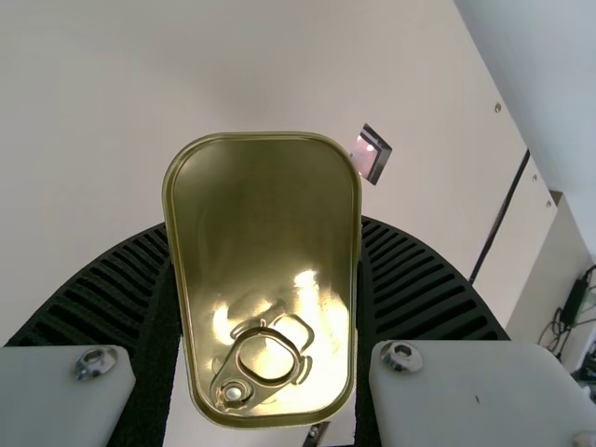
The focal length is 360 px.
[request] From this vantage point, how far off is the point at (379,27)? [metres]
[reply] Maybe 0.380 metres.
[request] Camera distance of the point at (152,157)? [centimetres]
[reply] Estimated at 27.3 centimetres.
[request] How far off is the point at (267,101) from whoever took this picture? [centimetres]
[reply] It's about 32.1 centimetres away.
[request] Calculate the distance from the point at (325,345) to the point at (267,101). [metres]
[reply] Close to 0.254 metres.
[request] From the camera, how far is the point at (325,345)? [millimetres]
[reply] 113 millimetres, roughly.
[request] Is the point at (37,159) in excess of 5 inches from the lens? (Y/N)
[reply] Y
